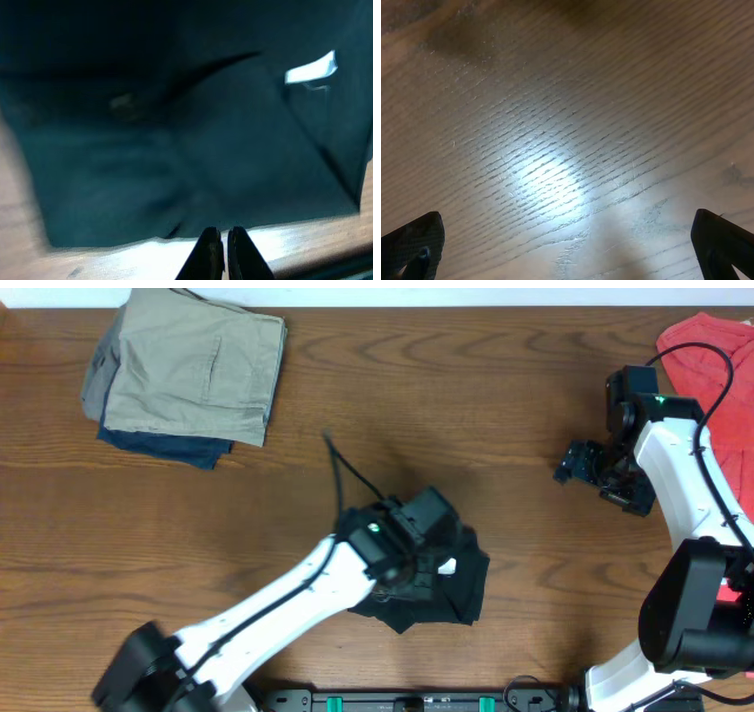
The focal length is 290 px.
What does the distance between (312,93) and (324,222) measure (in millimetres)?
111

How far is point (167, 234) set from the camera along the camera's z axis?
0.22 metres

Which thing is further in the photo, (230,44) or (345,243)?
(345,243)

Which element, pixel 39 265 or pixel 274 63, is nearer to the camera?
pixel 274 63

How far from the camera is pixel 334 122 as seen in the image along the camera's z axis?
194mm

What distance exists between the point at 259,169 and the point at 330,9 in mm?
112

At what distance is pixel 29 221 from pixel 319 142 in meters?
0.20

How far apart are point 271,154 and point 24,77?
15.7cm

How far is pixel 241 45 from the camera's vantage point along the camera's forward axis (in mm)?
171

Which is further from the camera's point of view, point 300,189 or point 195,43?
point 300,189

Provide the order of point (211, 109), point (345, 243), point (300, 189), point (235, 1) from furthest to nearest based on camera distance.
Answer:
point (345, 243)
point (300, 189)
point (211, 109)
point (235, 1)

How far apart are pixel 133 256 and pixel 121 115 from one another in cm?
10.9

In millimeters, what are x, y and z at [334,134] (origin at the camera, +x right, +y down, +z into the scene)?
(107, -4, 198)

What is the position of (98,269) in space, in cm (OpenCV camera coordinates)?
(-6.4, 9.6, 22.5)

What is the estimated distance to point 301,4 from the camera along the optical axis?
16.2 centimetres

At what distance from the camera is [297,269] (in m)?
0.24

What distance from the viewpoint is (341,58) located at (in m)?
0.18

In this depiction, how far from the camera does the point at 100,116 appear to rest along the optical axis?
0.593ft

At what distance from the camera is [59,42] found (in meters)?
0.16

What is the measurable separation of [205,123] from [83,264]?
0.451 feet

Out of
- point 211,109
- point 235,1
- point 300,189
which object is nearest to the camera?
point 235,1

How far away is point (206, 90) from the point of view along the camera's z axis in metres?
0.18

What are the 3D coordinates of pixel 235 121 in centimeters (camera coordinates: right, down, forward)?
(3.2, -1.2, 18.9)
